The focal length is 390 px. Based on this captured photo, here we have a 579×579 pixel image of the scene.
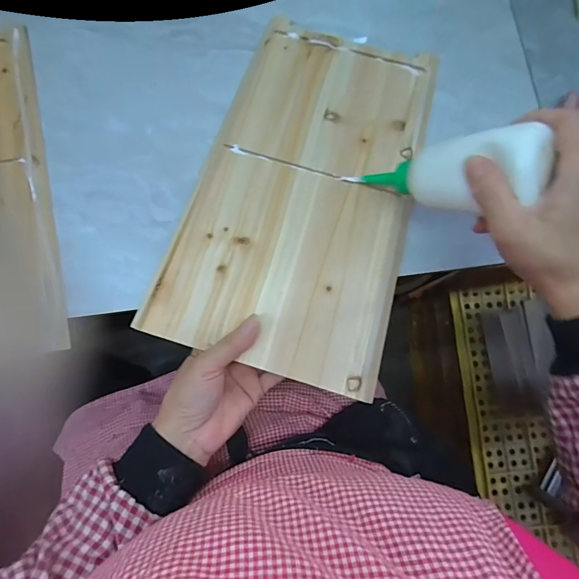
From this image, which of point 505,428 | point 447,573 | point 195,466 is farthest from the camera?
point 505,428

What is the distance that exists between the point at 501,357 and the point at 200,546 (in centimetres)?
67.0

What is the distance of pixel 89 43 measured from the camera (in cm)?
45.6

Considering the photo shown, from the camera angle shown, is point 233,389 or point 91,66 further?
point 91,66

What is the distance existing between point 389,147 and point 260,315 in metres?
0.215

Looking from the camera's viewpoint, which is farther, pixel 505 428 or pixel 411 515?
pixel 505 428

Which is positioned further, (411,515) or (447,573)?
(411,515)

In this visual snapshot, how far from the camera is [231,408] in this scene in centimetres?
35.8

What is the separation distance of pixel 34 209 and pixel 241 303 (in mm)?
238

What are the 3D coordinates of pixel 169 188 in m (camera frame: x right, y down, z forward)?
(-0.128, -0.108, 0.419)

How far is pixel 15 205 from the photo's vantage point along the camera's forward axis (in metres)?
0.396

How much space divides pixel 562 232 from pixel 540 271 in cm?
2.9

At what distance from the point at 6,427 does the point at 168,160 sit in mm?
566

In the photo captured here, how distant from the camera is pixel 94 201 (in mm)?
413

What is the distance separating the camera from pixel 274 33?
1.409ft

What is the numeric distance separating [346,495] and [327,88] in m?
0.379

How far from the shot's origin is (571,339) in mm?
293

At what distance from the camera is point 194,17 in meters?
0.459

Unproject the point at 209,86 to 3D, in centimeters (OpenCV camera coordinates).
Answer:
(-9.0, -22.8, 44.0)

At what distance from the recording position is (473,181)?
288 millimetres

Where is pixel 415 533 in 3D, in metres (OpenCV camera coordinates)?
(0.063, 0.123, 0.197)

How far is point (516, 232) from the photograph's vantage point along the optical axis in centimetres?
26.9

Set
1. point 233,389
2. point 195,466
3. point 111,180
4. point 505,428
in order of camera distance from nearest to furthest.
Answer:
point 195,466
point 233,389
point 111,180
point 505,428
